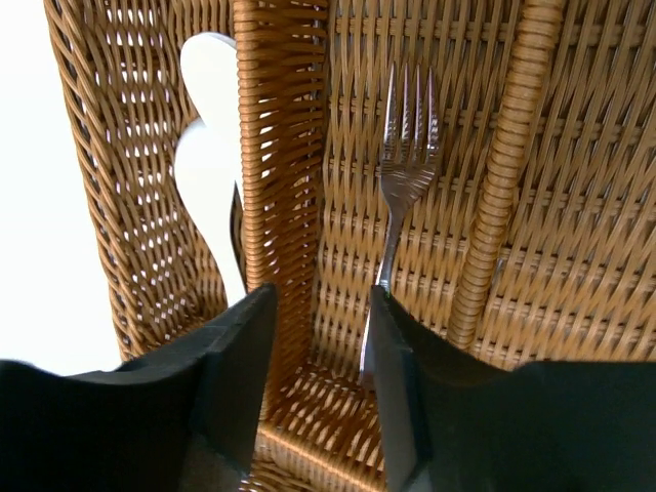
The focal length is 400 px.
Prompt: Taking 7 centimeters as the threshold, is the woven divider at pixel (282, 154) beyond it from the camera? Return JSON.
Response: {"value": true}

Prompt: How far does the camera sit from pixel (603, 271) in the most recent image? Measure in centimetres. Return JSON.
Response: {"value_cm": 15.4}

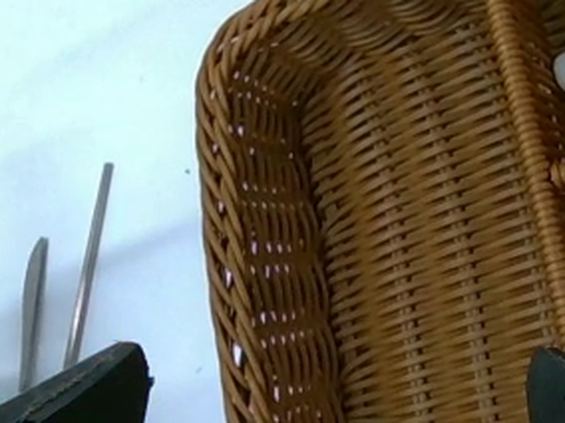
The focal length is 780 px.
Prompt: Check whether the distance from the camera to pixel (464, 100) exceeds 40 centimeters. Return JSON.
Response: {"value": false}

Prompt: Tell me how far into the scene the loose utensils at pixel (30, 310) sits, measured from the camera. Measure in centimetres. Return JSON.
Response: {"value_cm": 44.3}

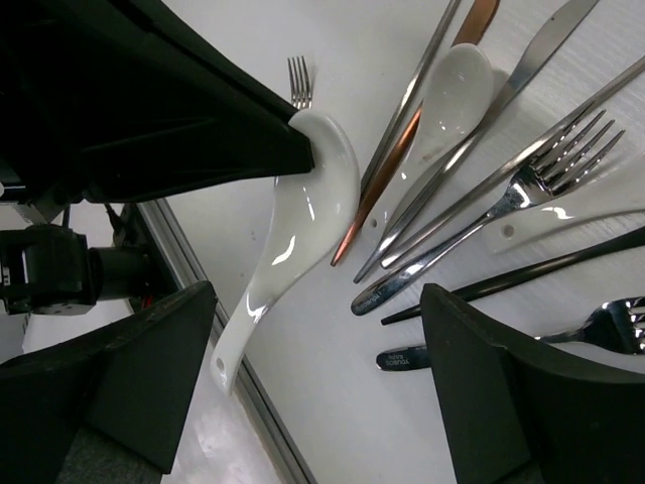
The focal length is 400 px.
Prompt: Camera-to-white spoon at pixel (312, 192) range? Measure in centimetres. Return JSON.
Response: {"value_cm": 15.0}

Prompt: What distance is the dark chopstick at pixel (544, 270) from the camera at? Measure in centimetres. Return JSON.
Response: {"value_cm": 20.7}

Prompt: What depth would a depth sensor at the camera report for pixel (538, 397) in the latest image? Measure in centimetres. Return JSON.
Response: {"value_cm": 6.3}

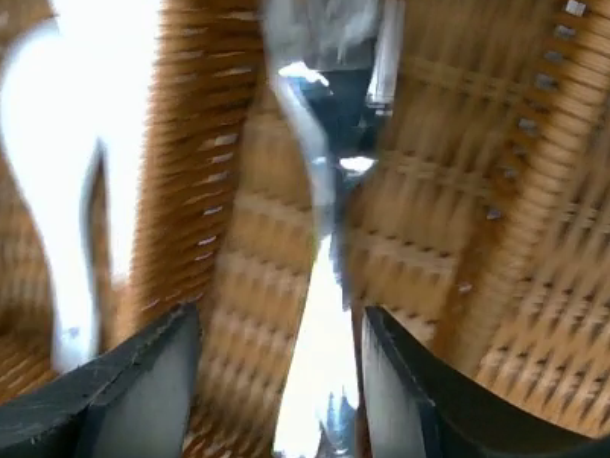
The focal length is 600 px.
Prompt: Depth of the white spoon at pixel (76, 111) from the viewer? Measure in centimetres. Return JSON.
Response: {"value_cm": 19.2}

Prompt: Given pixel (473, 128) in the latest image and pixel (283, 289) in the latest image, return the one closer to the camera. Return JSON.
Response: {"value": "pixel (473, 128) in the latest image"}

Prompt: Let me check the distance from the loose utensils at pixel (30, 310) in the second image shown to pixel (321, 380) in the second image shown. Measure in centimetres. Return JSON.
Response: {"value_cm": 20.1}

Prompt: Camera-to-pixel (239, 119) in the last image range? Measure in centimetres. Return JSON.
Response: {"value_cm": 18.5}

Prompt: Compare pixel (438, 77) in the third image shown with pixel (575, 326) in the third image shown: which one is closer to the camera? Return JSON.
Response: {"value": "pixel (575, 326) in the third image shown"}

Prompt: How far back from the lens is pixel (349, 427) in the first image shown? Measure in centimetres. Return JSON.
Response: {"value_cm": 20.9}

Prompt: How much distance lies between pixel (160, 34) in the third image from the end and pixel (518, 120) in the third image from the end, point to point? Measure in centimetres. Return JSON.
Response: {"value_cm": 23.4}

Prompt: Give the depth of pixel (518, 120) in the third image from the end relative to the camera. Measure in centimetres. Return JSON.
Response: {"value_cm": 24.7}

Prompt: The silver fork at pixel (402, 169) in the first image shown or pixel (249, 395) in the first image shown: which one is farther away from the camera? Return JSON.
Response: {"value": "silver fork at pixel (402, 169) in the first image shown"}

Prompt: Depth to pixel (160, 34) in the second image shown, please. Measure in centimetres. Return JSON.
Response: {"value_cm": 42.4}

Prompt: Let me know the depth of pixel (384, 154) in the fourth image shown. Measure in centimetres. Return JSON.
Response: {"value_cm": 17.9}

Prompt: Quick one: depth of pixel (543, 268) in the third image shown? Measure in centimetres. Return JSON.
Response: {"value_cm": 20.8}

